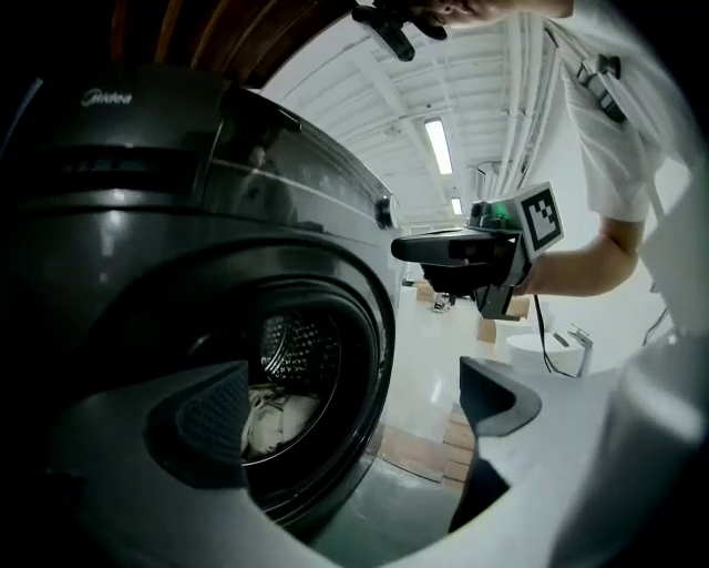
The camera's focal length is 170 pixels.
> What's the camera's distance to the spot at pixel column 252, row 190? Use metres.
0.109 m
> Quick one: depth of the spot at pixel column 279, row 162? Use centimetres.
12.5 cm
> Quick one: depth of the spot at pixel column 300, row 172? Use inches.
5.7 in
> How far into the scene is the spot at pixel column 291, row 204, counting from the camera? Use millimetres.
140 mm
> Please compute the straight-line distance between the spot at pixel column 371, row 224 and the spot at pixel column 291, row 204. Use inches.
5.7 in
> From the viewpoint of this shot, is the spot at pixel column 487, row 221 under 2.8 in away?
no
